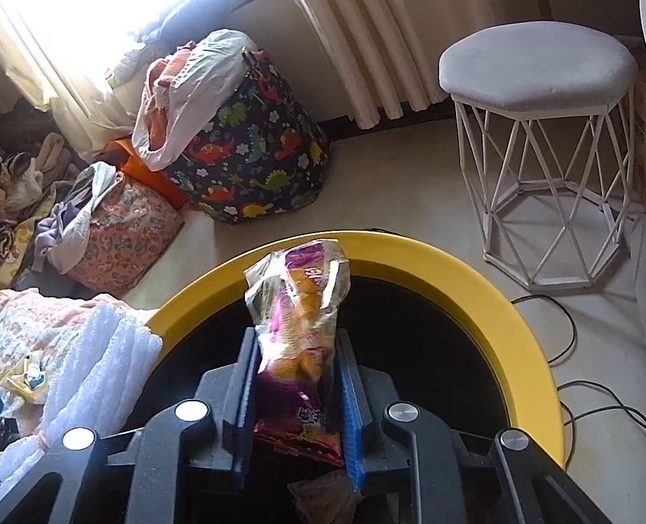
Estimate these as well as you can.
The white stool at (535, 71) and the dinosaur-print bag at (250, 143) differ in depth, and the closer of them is the white stool.
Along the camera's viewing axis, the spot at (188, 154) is 100.9 centimetres out.
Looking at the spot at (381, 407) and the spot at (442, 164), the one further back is the spot at (442, 164).
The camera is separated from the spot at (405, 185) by 106.2 centimetres.
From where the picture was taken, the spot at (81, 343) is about 15.1 centimetres away.
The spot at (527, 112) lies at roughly 40.3 centimetres from the camera.
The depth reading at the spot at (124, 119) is 147.8 centimetres.
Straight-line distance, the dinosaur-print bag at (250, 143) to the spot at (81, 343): 94.4 centimetres.
